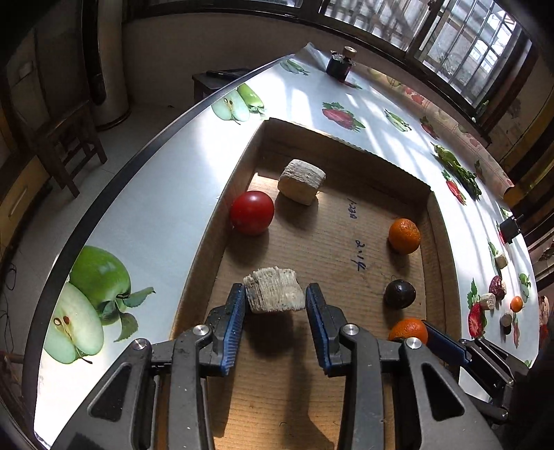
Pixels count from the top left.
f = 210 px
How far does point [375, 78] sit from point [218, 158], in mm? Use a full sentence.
Measured point to point, point [218, 158] and point [375, 78] are 557 mm apart.

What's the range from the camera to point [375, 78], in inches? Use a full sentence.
Seen from the camera, point [375, 78] lies at a depth of 17.0 in.

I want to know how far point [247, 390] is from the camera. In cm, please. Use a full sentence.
Point [247, 390] sits 10.2 cm from the camera.

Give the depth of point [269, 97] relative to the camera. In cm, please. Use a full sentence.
The distance from the camera to point [269, 97] is 25.8 cm.

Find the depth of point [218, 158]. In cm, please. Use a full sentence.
Point [218, 158] has a depth from the camera of 17.7 cm.

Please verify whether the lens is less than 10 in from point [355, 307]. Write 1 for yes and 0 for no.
1

